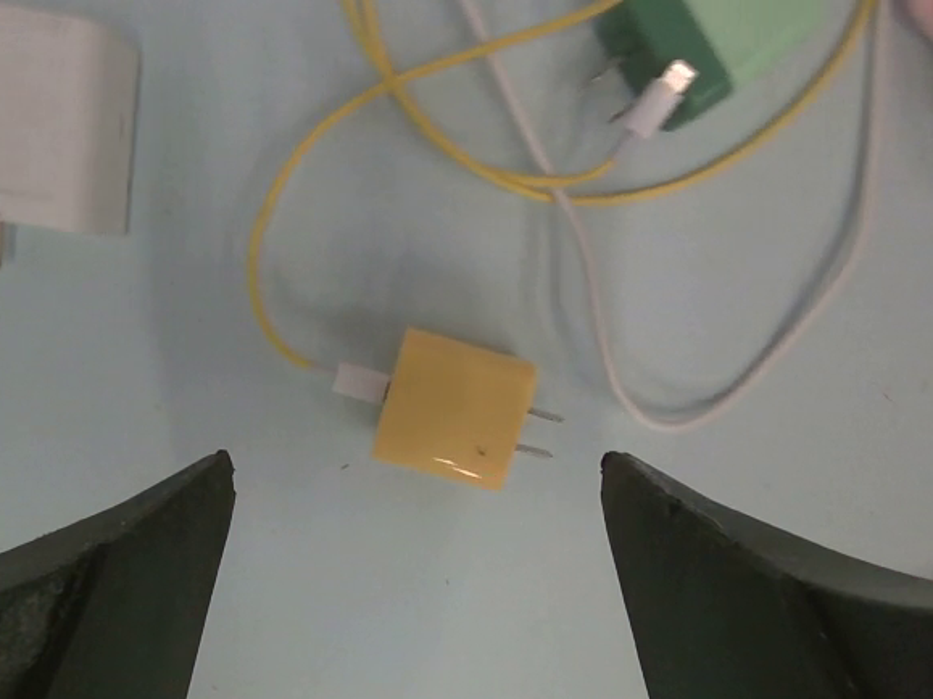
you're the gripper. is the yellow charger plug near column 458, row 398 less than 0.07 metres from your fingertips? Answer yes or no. Yes.
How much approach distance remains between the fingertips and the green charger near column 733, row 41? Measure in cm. 10.0
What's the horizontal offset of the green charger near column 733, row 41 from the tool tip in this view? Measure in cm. right 8.7
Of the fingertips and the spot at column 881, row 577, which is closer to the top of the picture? The fingertips.
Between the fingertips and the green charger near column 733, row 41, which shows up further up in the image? The green charger near column 733, row 41.
